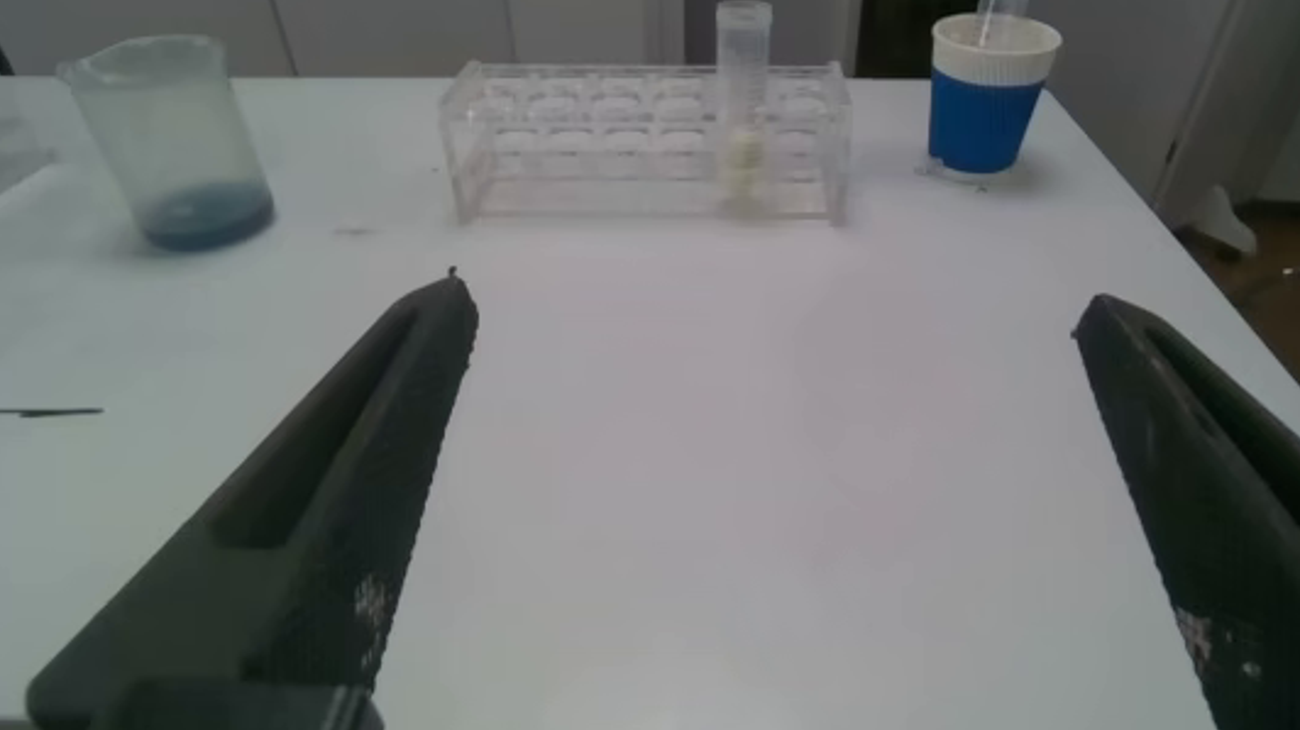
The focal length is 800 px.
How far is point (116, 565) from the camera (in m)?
0.293
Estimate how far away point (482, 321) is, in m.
0.408
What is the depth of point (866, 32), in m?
2.590
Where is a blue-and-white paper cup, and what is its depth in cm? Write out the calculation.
Position in the image: (990, 79)
Edges: (931, 93), (1036, 98)
Size in the image = sqrt((1036 - 931)^2 + (98 - 93)^2) = 105 px
Actual size: about 6.4 cm
Distance from the camera = focal length * actual size / size in the image = 800 * 6.4 / 105 = 48.8 cm
